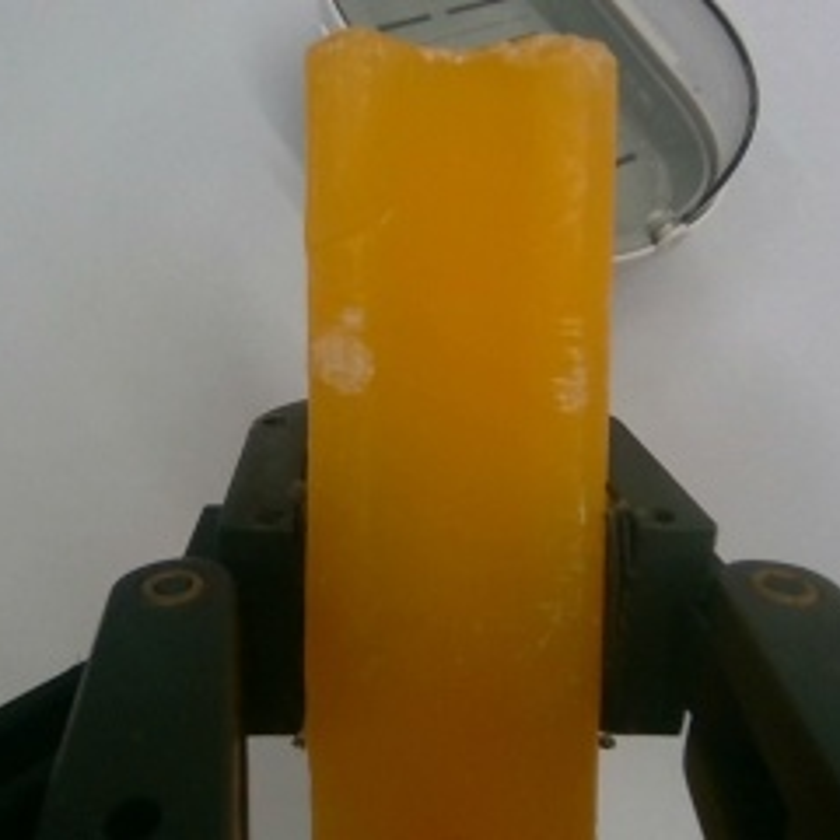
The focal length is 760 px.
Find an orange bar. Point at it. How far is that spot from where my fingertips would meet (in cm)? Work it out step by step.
Where the fingertips would meet: at (426, 463), depth ≈ 11.2 cm
Orange bar: at (456, 138), depth ≈ 7.4 cm
Forward = object depth - fingertip depth = 7.4 - 11.2 = -3.8 cm
Right of the fingertips ≈ 0.0 cm
Down from the fingertips ≈ -3.4 cm
Distance = √(forward² + right² + down²) = √((-3.8)² + 0.0² + (-3.4)²) = 5.1 cm
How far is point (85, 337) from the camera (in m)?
0.234
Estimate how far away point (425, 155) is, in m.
0.074
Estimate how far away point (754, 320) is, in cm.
23.7
